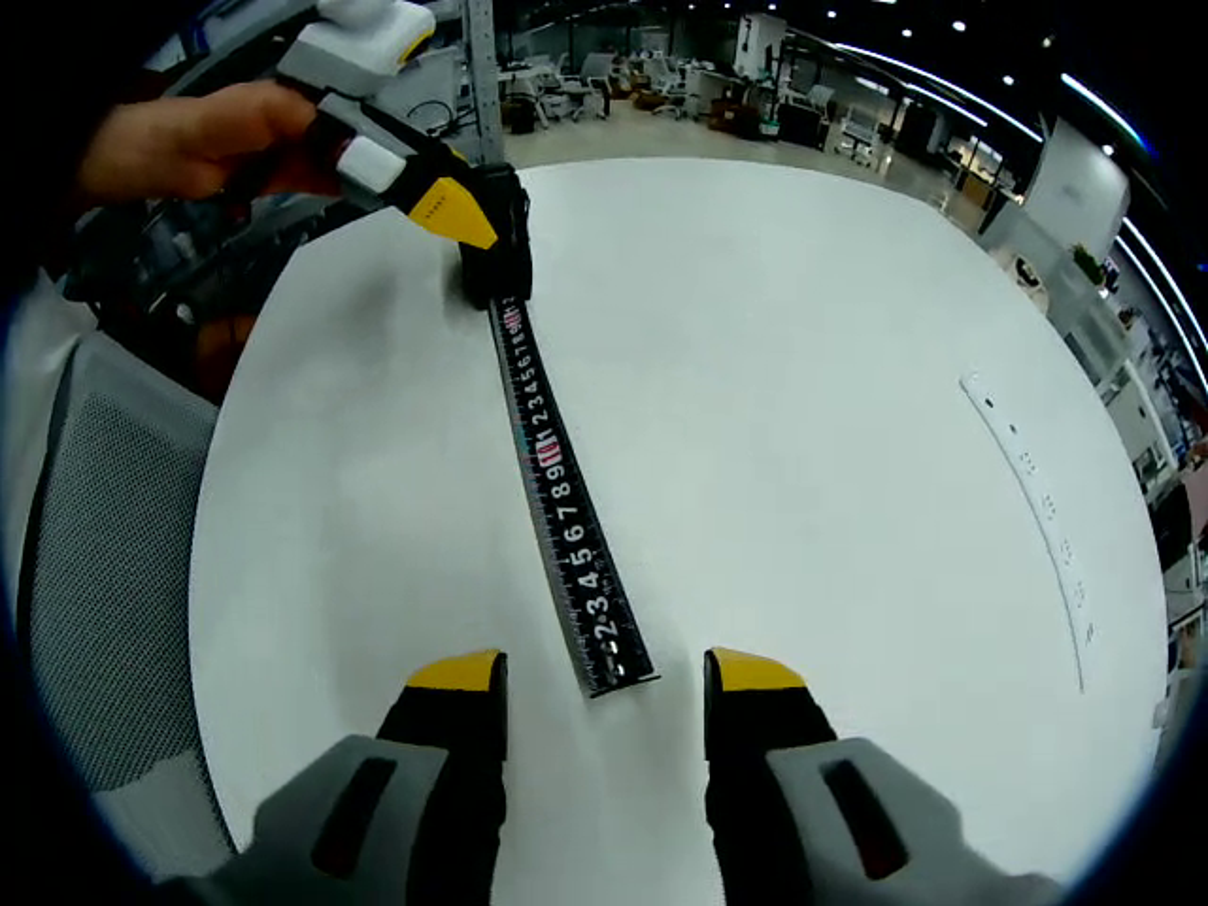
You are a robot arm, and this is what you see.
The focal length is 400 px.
### What distance is the tape measure from the camera at, in cm?
13.2cm

### What's the grasp width for the tape measure, in cm?
2.5cm

